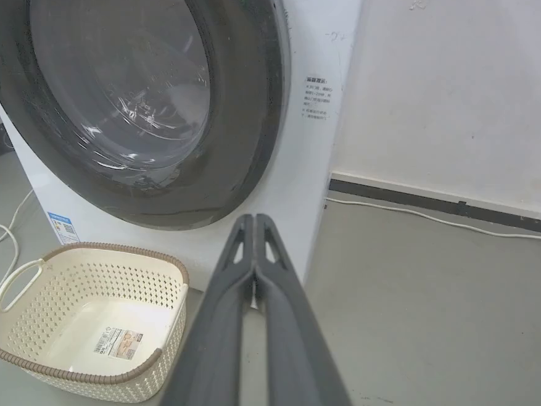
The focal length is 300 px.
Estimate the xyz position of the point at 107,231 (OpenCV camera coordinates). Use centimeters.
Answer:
(-35.2, 6.2, 62.1)

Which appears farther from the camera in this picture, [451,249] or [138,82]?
[451,249]

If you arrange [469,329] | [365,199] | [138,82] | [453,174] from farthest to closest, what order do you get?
[365,199], [453,174], [469,329], [138,82]

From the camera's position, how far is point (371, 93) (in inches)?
32.66

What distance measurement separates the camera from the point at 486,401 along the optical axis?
53.9 centimetres

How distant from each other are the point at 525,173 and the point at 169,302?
96.6 centimetres

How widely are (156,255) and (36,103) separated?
325 mm

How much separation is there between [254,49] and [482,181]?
33.47 inches

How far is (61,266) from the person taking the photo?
1.839 feet

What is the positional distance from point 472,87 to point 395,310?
1.858ft

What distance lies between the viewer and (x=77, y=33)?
16.48 inches

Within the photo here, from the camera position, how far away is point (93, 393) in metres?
0.441

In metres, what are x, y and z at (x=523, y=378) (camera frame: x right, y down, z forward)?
(0.479, 0.332, 0.576)

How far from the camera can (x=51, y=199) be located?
24.21 inches

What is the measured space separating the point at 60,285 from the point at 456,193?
1.044 metres

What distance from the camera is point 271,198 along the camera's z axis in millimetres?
445

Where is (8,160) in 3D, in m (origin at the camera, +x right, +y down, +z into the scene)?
(-1.043, -0.172, 1.103)

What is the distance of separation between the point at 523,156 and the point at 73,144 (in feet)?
3.430

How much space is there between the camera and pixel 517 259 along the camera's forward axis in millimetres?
827

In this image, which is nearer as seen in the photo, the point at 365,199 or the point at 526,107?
the point at 526,107

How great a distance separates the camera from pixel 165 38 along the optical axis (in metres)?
0.393

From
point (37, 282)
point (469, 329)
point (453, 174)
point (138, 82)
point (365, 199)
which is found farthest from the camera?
point (365, 199)

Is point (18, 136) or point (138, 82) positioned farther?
point (18, 136)
